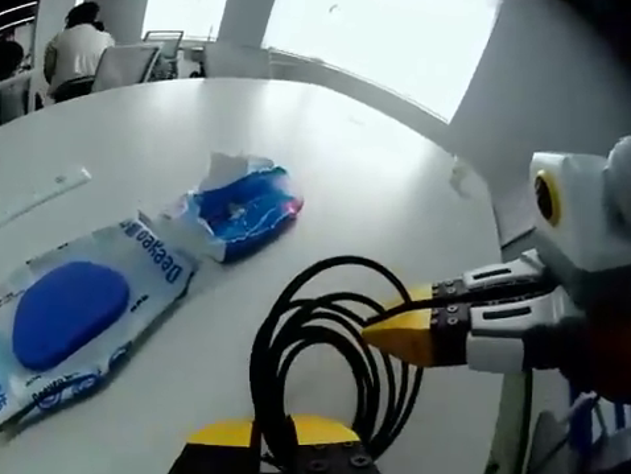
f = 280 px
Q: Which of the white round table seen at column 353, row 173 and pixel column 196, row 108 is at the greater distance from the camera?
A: pixel column 196, row 108
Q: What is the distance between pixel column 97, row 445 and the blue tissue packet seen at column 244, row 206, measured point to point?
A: 252 mm
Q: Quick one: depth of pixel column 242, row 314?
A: 207 mm
